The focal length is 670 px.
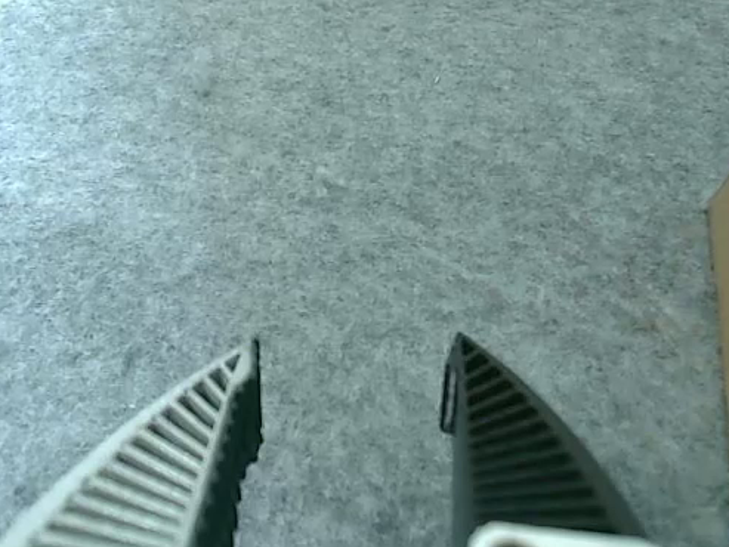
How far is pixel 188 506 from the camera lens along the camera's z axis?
8.9 cm

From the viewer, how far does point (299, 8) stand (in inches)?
13.94

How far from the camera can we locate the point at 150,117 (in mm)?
295

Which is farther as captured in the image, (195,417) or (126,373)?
(126,373)

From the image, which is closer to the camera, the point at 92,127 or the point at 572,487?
the point at 572,487

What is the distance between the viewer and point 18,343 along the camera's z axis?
9.45 inches

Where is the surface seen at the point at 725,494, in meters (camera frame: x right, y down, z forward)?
(0.120, 0.074, 0.231)

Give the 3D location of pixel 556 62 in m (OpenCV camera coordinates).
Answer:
(0.098, -0.107, 0.342)

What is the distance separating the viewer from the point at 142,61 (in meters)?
0.322

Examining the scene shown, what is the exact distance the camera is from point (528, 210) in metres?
0.289

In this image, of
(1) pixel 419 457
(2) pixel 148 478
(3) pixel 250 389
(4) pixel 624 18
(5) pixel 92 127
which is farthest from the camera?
(4) pixel 624 18

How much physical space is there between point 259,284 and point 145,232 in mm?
52

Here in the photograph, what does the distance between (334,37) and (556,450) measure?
0.282 meters

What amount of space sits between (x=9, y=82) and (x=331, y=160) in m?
0.161

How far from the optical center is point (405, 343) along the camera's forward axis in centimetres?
24.9

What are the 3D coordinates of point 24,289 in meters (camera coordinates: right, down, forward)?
(-0.131, 0.006, 0.252)

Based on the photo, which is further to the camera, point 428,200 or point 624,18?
point 624,18

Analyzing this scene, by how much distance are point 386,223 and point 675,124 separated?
6.07 inches

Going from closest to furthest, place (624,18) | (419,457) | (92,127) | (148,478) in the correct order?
(148,478)
(419,457)
(92,127)
(624,18)

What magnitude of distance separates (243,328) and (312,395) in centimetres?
3.7

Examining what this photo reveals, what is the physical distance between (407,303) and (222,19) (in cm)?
19.1

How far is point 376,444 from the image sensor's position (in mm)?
227

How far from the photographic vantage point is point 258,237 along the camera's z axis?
267 millimetres
